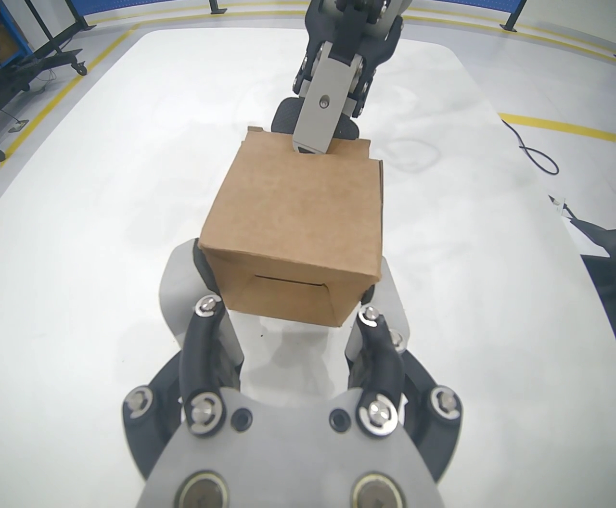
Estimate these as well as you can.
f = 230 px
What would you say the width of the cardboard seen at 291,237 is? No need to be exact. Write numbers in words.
Seven centimetres.
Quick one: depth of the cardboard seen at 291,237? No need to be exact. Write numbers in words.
Nine centimetres.
